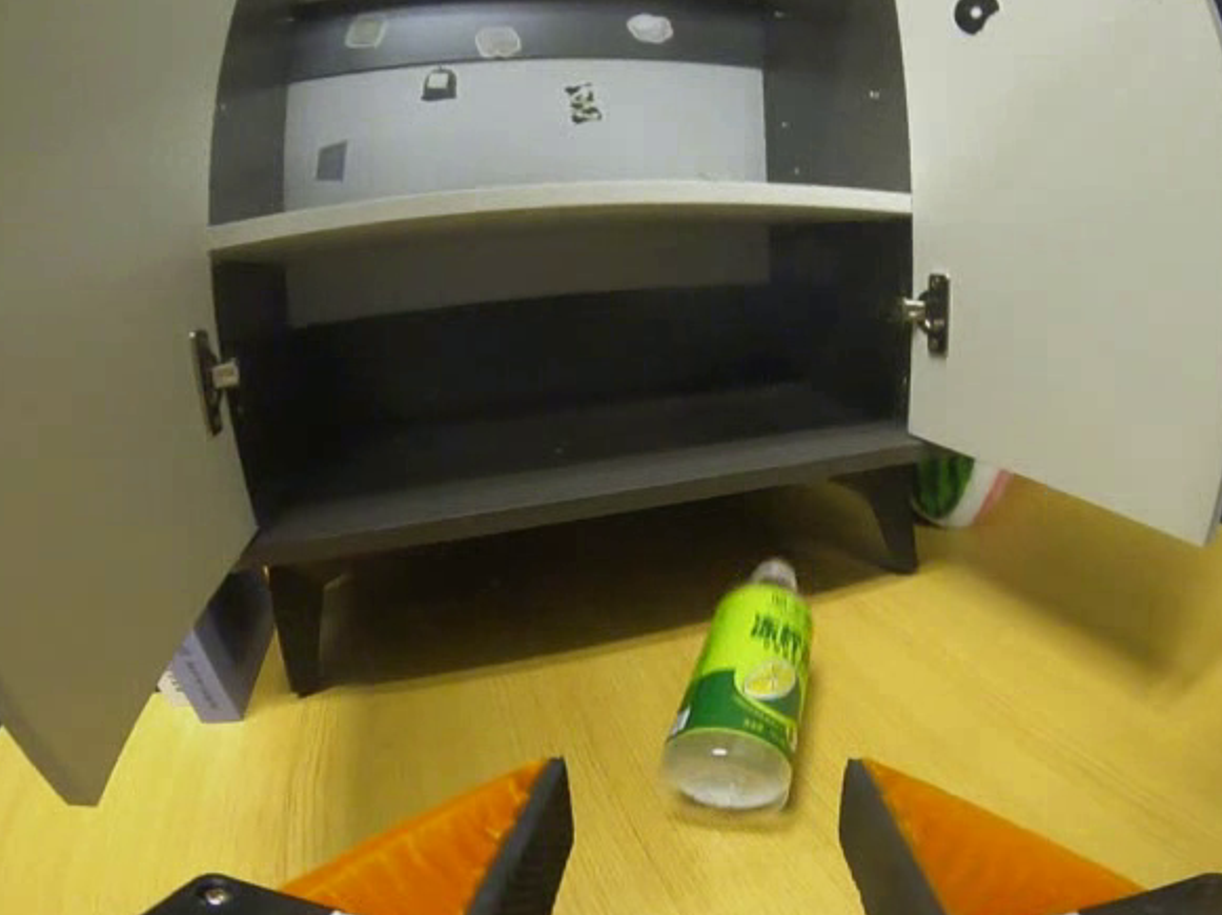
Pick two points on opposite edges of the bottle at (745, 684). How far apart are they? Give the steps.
Actual size ≈ 5.8 cm
Opposite edges: (690, 676), (809, 695)
Size in pixels = √((809 - 690)² + (695 - 676)²) = 121 px
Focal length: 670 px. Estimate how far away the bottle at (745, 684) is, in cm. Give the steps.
Depth = focal length · actual size / size in pixels = 670 · 5.8 / 121 = 32.1 cm
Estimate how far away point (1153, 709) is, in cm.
33.0
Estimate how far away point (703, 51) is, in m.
0.559
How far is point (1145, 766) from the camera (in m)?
0.286
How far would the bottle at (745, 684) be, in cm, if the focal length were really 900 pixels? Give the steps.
Depth = focal length · actual size / size in pixels = 900 · 5.8 / 121 = 43.1 cm
